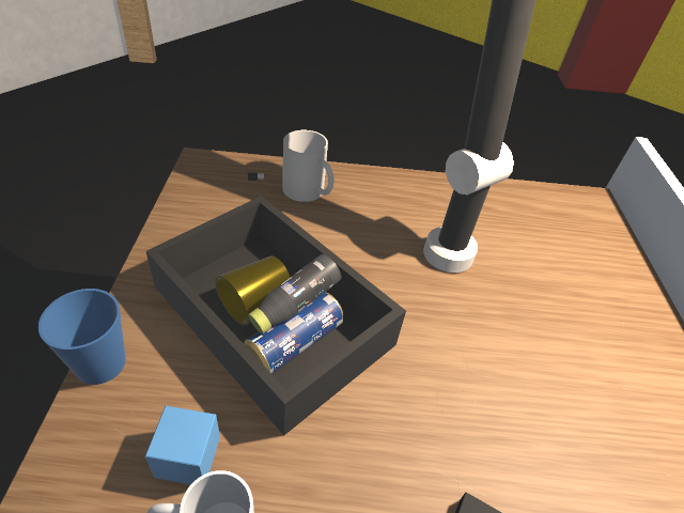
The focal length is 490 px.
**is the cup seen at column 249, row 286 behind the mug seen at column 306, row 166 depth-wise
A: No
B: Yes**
A

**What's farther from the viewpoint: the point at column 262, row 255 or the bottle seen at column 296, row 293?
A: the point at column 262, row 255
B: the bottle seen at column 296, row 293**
A

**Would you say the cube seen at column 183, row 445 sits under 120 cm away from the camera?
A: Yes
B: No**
A

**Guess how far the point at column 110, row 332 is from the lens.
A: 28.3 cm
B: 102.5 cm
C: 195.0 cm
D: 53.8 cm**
D

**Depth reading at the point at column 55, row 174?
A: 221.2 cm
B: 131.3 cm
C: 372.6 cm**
A

